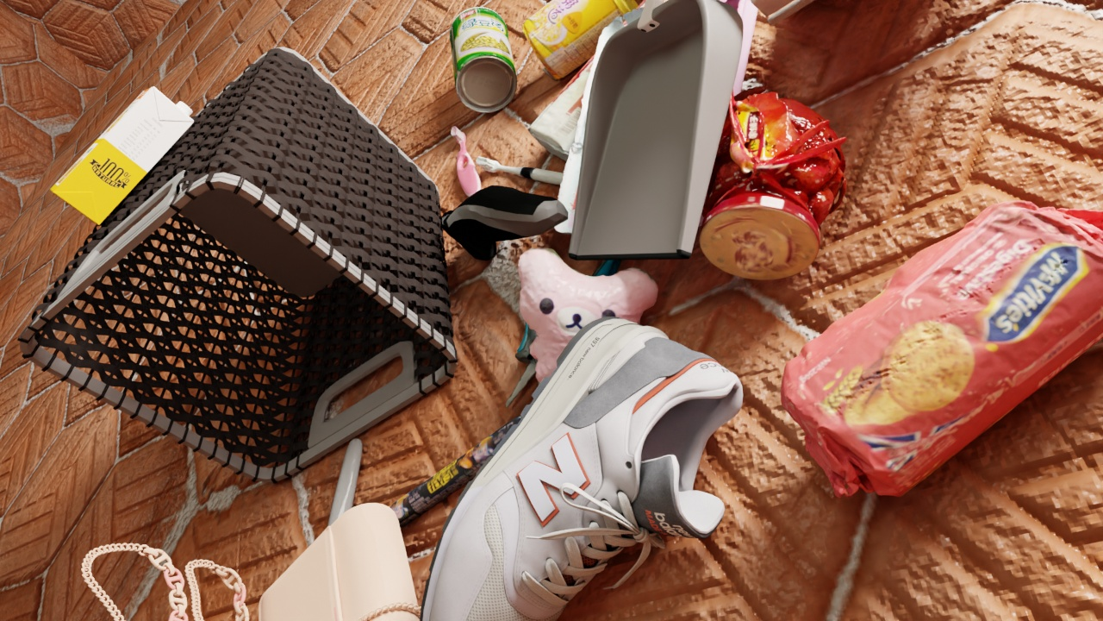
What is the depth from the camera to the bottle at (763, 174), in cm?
49.1
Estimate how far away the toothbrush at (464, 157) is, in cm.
82.4
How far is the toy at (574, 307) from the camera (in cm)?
54.7
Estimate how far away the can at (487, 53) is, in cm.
87.1
